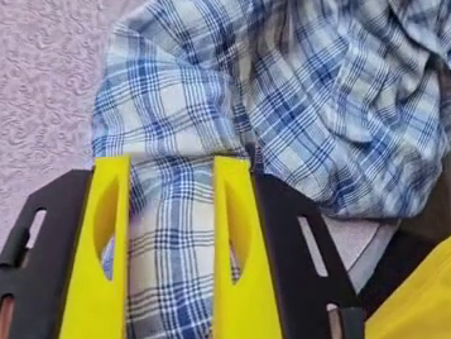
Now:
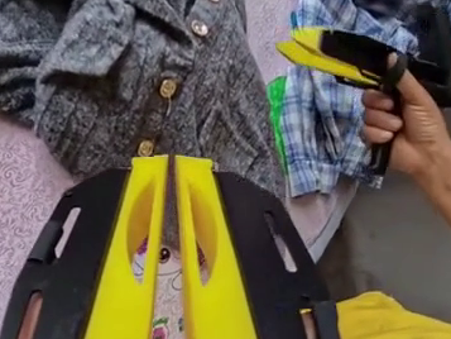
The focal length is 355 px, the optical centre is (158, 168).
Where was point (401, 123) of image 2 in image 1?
moved
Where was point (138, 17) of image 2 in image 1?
moved
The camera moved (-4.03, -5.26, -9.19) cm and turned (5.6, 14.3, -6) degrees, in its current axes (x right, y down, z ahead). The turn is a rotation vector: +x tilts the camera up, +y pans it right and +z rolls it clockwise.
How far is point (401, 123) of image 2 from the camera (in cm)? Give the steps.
In image 1: it moved, so can't triangulate
Depth ≈ 29.0 cm
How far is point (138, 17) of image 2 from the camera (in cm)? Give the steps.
In image 1: it moved, so can't triangulate
Depth ≈ 26.6 cm
